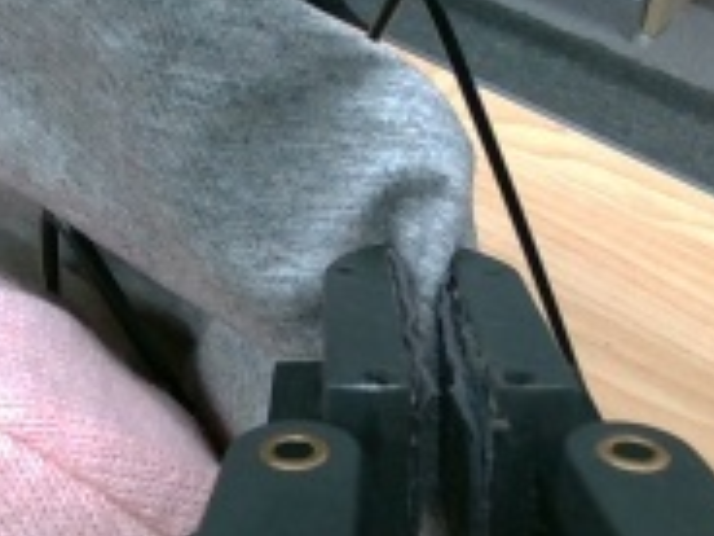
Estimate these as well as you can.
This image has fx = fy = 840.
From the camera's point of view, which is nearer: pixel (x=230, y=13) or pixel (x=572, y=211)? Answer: pixel (x=230, y=13)
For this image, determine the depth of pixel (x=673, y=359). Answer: 32.1 cm
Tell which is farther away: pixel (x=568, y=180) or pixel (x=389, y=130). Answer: pixel (x=568, y=180)
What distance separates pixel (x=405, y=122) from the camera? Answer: 10.6 cm
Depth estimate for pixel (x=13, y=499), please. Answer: 10.9 cm
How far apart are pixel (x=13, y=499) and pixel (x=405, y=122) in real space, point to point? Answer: 7.0 cm
